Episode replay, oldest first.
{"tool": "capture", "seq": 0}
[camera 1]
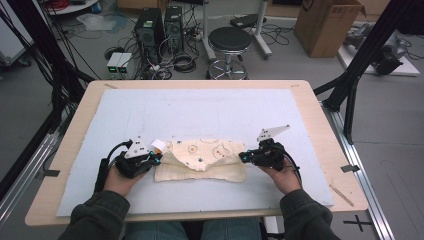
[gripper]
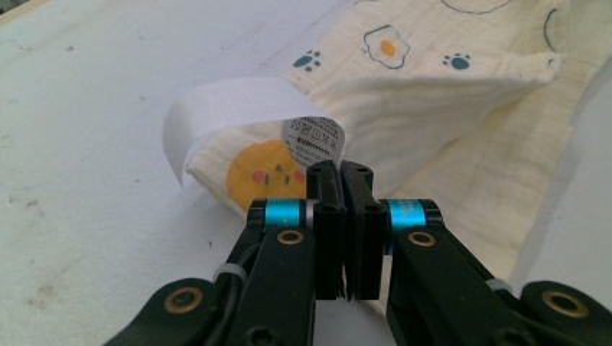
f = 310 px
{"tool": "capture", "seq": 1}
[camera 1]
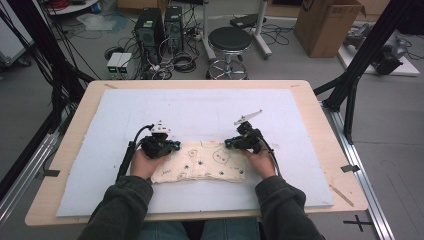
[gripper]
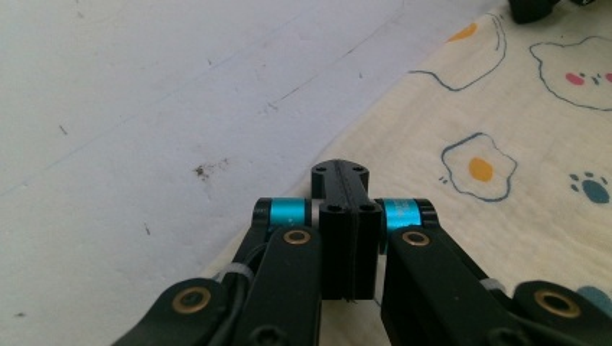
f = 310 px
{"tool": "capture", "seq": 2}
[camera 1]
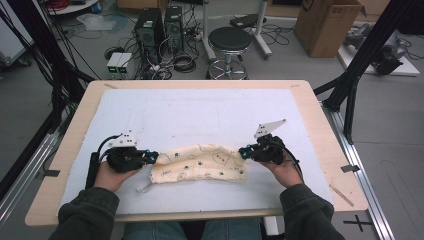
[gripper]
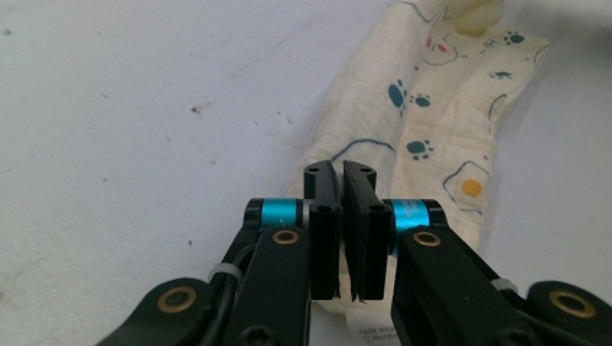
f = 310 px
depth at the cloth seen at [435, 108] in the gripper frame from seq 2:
21 cm
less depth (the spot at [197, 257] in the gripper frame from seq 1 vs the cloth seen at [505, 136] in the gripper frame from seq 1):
the spot at [197, 257] in the gripper frame from seq 1
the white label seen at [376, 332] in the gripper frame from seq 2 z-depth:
11 cm
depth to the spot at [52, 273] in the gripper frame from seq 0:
14 cm
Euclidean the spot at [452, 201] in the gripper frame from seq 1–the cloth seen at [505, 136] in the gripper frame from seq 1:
5 cm
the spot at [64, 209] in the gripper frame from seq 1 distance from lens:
11 cm
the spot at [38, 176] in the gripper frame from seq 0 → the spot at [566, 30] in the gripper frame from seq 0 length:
33 cm
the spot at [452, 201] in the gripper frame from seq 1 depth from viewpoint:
12 cm
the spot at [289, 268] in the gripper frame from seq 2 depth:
6 cm
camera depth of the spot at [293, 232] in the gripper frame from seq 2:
7 cm
